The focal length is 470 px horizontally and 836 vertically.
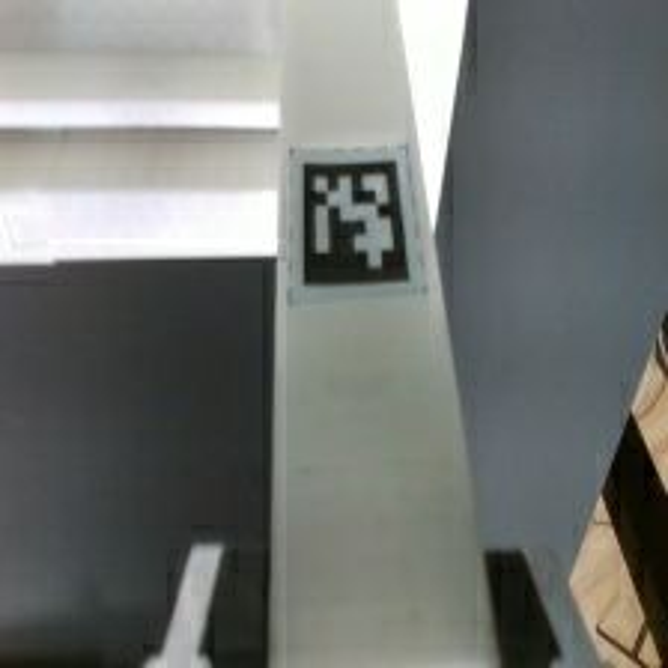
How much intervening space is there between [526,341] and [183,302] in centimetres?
20.8

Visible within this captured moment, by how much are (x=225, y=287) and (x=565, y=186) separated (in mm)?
188

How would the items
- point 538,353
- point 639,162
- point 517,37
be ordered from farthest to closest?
point 538,353, point 639,162, point 517,37

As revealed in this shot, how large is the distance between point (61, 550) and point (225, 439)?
132 mm

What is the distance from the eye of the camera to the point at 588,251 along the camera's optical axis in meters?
0.275

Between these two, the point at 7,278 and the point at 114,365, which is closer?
the point at 7,278

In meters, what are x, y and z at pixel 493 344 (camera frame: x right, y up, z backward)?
(0.097, -0.006, -0.296)

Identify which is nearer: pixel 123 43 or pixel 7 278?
pixel 123 43

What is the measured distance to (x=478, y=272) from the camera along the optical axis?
27.2 cm

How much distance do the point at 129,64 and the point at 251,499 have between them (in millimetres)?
187

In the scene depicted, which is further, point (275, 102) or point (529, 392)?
point (529, 392)

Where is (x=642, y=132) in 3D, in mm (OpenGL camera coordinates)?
(160, 58, -248)

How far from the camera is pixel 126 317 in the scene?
260 mm

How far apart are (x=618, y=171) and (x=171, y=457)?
0.924 feet

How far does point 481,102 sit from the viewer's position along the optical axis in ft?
0.761

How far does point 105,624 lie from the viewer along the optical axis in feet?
1.212

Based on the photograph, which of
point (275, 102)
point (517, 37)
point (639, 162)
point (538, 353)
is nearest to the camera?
point (275, 102)

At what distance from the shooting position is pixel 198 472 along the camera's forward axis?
31.4cm

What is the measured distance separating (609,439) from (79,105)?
35.2cm

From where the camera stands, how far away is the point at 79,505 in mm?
315

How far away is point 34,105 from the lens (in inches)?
7.26

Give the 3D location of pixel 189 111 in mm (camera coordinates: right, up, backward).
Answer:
(-59, 48, -187)

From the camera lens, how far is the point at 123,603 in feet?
1.189
